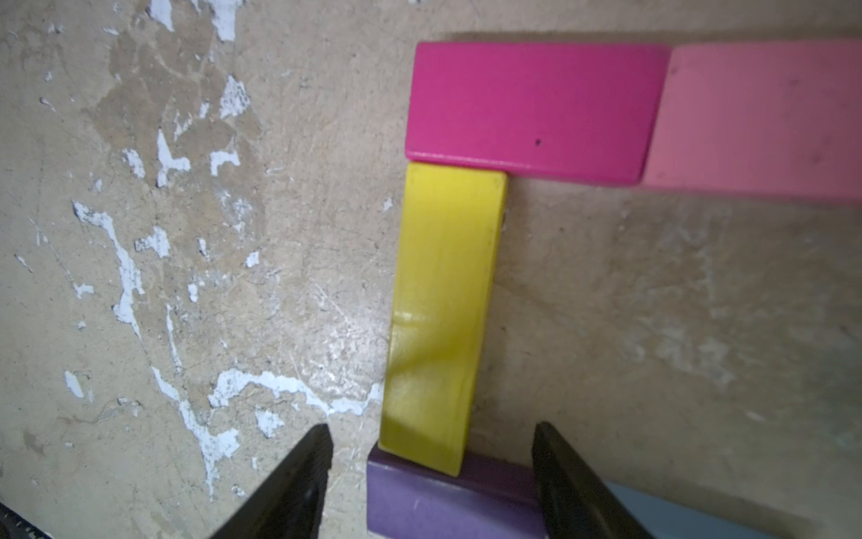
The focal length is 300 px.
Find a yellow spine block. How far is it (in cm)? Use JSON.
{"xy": [442, 316], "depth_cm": 9.1}
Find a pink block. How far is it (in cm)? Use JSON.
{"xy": [766, 116], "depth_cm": 6.4}
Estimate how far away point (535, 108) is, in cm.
7.5
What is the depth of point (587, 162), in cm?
7.4
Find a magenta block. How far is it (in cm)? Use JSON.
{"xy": [530, 108], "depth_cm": 7.6}
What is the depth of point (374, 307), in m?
0.114
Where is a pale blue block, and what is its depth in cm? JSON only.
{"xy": [677, 513], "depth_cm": 9.1}
